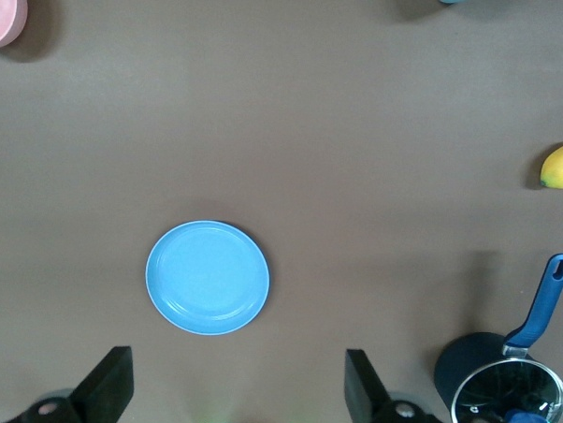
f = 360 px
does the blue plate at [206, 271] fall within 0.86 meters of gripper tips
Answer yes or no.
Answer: Yes
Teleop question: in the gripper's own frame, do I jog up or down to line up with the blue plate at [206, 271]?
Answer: Down
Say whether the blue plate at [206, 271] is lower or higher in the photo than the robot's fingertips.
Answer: Higher
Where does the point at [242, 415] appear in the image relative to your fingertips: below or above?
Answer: Below
